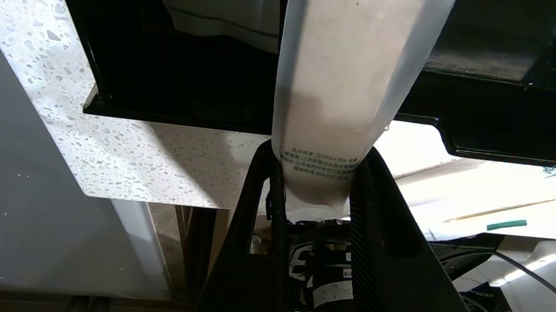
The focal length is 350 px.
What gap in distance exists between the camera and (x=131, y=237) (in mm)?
730

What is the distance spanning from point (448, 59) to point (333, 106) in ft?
0.266

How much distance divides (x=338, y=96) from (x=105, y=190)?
232 mm

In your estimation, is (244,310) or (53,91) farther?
(53,91)

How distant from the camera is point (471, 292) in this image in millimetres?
516

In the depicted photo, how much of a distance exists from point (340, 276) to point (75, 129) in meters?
0.301

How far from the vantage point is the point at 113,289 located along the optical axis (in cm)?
97.5

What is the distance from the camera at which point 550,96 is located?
15.2 centimetres

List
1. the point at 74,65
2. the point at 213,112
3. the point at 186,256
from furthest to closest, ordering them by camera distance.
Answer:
the point at 186,256, the point at 74,65, the point at 213,112

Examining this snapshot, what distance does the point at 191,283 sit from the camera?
1031mm

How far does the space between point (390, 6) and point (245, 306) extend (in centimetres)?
7.1

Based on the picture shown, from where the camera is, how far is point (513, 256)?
1.315 ft

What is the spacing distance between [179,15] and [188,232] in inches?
33.50

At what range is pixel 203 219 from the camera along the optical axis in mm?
1103

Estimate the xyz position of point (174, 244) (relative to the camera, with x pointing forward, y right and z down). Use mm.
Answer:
(805, -236, 204)

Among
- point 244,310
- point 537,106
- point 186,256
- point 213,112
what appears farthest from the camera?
point 186,256

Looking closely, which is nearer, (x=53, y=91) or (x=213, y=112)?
(x=213, y=112)

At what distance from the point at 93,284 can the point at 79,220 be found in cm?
36.6

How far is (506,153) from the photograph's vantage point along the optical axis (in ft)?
0.421

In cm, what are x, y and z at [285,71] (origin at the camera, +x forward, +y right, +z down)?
(9.4, 0.2, -2.3)

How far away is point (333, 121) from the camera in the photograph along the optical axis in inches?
3.88

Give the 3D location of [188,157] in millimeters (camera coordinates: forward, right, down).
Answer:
(229, -58, 1)

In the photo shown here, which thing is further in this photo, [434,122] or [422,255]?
[434,122]
